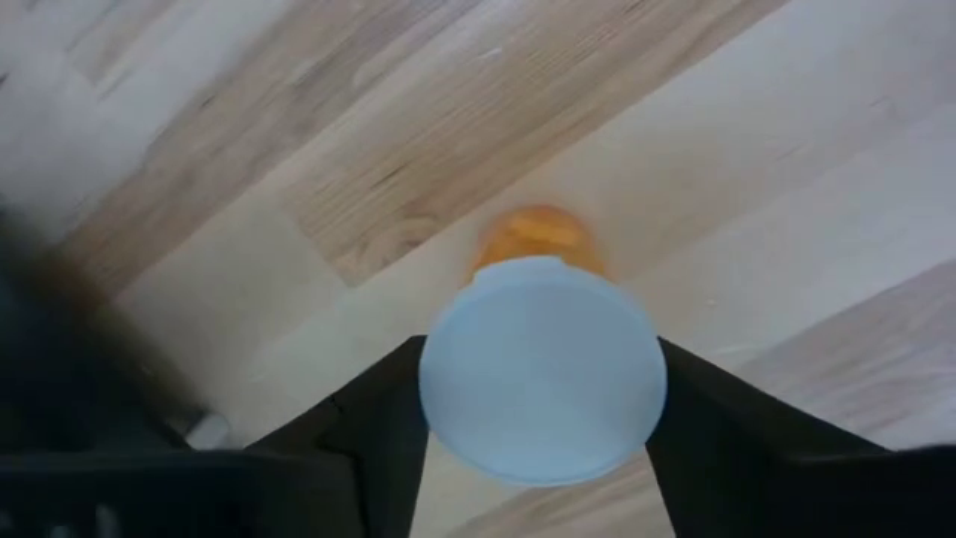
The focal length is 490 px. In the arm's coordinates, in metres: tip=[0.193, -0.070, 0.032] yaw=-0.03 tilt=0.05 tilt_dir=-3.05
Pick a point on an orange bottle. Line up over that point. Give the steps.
Orange bottle: at (539, 359)
Going straight down, the gripper lands at: (527, 358)
Offset right in the image ≈ 0.001 m
Offset up in the image ≈ 0.013 m
Image right, in the arm's axes = (cos(yaw), sin(yaw)) = (cos(-0.03), sin(-0.03)) = (1.000, -0.030)
Image up, in the arm's axes = (-sin(yaw), cos(yaw)) = (0.030, 1.000)
Move = offset right * image right + offset up * image up = 0.001 * (1.000, -0.030) + 0.013 * (0.030, 1.000) = (0.001, 0.013) m
New position = tip + move = (0.193, -0.070) + (0.001, 0.013) = (0.194, -0.057) m
Length of the move = sqrt(0.001^2 + 0.013^2) = 0.013 m
Lined up before the move (within 0.02 m)? 0.013 < 0.02, so yes
